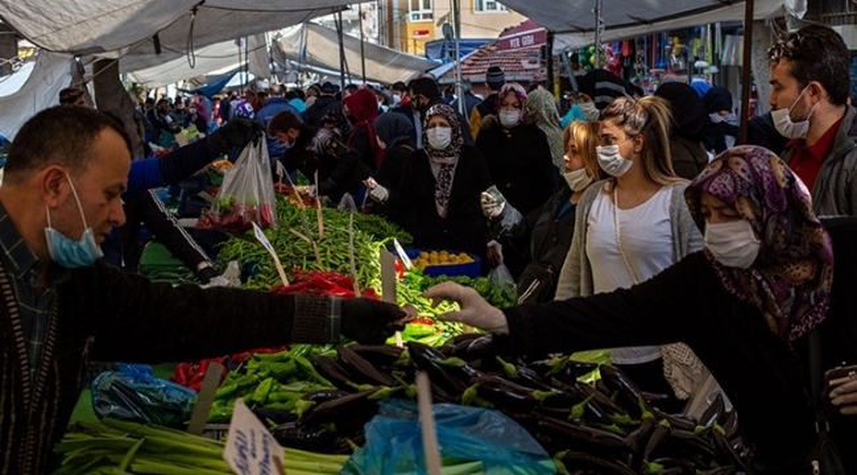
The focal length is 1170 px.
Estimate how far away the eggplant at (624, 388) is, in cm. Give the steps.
Endpoints: (600, 366), (642, 415)
Real size ≈ 21.2 cm
Size in pixels = sqrt((642 - 600)^2 + (415 - 366)^2) = 65 px
Distance from the camera = focal length * real size / size in pixels = 1170 * 21.2 / 65 = 381.6 cm
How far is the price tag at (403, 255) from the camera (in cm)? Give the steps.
Endpoints: (393, 237), (410, 270)
Real size ≈ 21.4 cm
Size in pixels = sqrt((410 - 393)^2 + (270 - 237)^2) = 37 px
Distance from the camera = focal length * real size / size in pixels = 1170 * 21.4 / 37 = 676.7 cm
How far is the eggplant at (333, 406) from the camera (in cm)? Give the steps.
Endpoints: (299, 417), (374, 405)
Real size ≈ 22.7 cm
Size in pixels = sqrt((374 - 299)^2 + (417 - 405)^2) = 76 px
Distance from the camera = focal length * real size / size in pixels = 1170 * 22.7 / 76 = 349.5 cm
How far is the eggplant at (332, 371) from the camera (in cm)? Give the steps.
Endpoints: (314, 355), (353, 391)
Real size ≈ 17.5 cm
Size in pixels = sqrt((353 - 314)^2 + (391 - 355)^2) = 53 px
Distance from the camera = focal length * real size / size in pixels = 1170 * 17.5 / 53 = 386.3 cm
